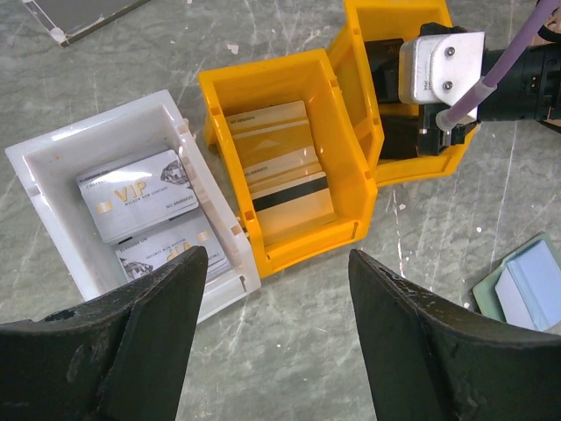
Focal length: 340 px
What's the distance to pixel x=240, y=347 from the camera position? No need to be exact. Depth: 33 cm.
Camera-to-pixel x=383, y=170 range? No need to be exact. About 36 cm from the camera.
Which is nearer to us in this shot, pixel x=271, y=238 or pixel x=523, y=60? Pretty sure it's pixel x=523, y=60.
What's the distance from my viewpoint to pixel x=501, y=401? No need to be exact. About 5 cm.
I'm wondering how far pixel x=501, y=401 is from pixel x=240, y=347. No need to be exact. I get 31 cm.
